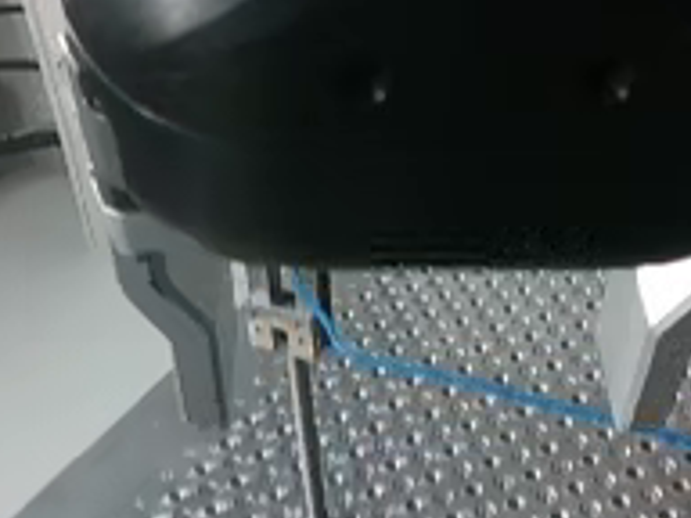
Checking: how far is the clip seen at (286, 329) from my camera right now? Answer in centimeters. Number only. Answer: 40.0
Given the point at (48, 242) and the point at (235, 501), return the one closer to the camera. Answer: point at (235, 501)
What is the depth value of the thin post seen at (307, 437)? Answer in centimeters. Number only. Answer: 43.4
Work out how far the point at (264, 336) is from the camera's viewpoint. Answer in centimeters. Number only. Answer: 40.8
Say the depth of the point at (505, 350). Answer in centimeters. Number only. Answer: 56.8
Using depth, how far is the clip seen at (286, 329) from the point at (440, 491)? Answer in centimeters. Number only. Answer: 13.1
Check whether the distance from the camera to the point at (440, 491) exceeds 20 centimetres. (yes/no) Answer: yes
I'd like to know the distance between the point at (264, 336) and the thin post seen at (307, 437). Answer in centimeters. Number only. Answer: 5.2
